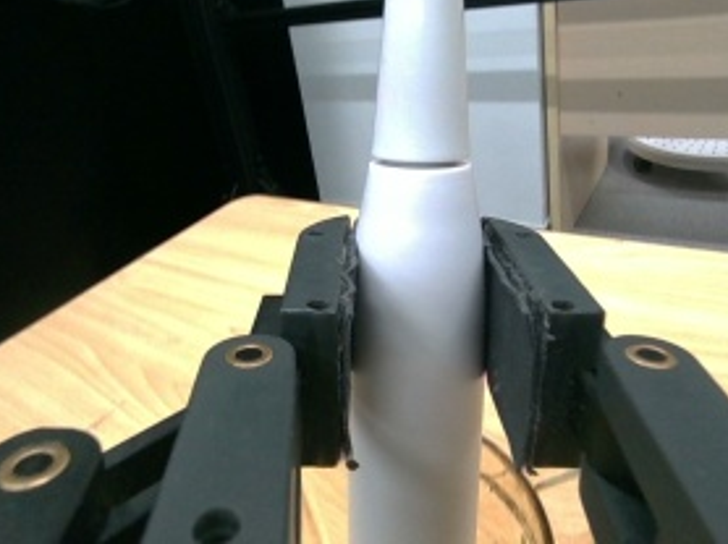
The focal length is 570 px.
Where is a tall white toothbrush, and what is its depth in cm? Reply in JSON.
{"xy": [417, 315], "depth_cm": 9.3}
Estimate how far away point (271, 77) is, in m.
1.39
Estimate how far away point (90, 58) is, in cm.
120.1
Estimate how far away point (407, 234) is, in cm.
9.2
